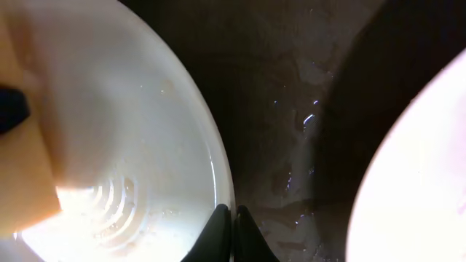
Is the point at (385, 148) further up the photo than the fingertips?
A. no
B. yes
B
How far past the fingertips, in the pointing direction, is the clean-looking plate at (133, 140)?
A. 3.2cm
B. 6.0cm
A
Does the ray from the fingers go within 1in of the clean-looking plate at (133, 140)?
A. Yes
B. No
B
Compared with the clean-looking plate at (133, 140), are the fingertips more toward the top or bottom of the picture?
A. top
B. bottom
B
